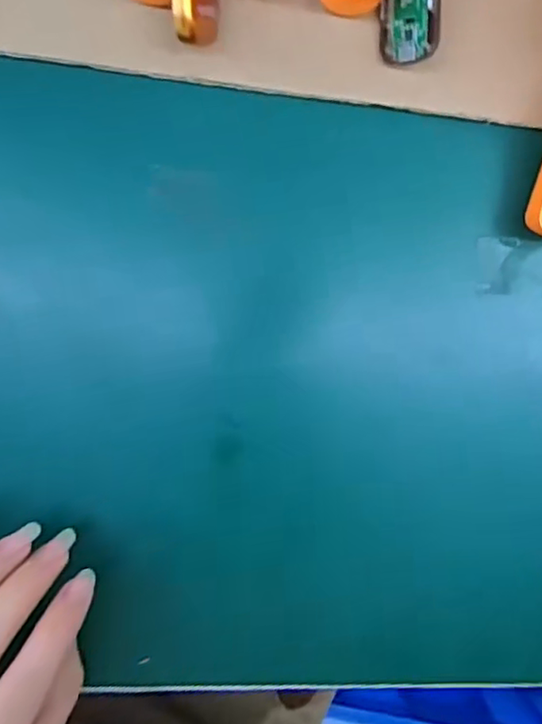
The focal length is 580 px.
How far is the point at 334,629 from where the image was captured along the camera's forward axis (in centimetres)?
44.1

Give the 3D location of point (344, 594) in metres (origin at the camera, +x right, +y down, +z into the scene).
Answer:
(0.060, 0.162, 0.448)

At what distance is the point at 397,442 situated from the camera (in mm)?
472

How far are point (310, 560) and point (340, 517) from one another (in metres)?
0.037

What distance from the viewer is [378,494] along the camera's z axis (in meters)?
0.469

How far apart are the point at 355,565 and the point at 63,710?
0.231 meters

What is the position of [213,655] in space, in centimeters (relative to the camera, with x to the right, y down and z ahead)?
(-2.9, 17.5, 39.9)

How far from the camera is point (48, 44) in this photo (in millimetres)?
280

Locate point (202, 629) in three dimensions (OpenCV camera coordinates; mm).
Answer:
(-35, 158, 395)

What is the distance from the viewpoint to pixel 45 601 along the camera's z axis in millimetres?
254

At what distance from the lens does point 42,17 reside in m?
0.274

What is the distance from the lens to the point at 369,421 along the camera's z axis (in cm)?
46.5

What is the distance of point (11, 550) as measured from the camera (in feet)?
0.834

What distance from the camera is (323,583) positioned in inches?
17.50
